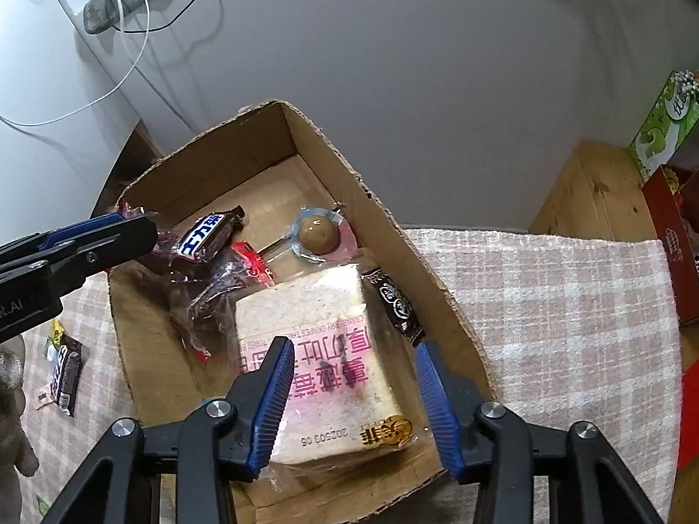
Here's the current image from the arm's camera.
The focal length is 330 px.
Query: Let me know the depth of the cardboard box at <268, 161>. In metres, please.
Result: About 0.269 metres from the camera.
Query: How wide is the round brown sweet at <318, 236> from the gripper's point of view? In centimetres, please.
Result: 2.9 centimetres wide.
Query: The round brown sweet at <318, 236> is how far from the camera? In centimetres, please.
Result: Roughly 22.2 centimetres from the viewpoint.
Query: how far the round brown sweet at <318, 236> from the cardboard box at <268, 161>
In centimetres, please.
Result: roughly 9.7 centimetres
